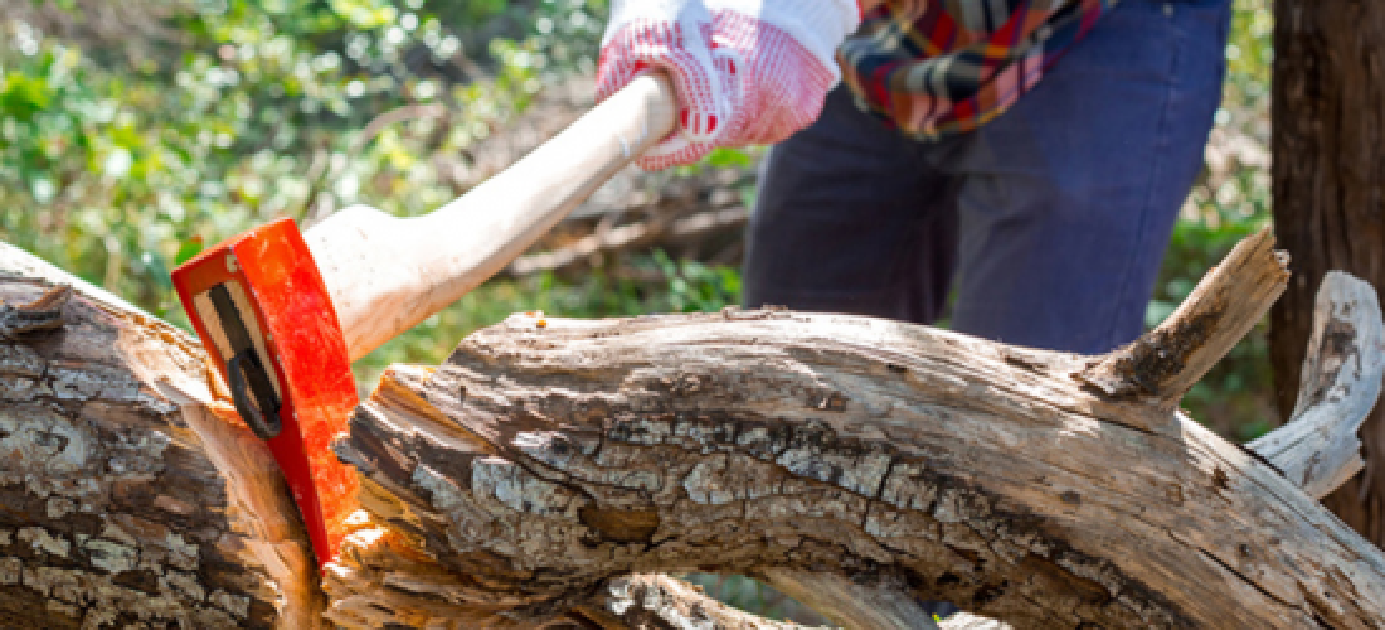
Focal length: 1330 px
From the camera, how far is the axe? 76.8 cm
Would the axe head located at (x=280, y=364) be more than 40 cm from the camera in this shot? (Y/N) Y
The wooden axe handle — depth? 79.6 cm
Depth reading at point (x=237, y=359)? 70.3 cm
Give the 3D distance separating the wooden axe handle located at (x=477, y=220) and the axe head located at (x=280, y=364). 15.5 cm
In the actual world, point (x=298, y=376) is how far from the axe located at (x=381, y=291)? 8.3 cm
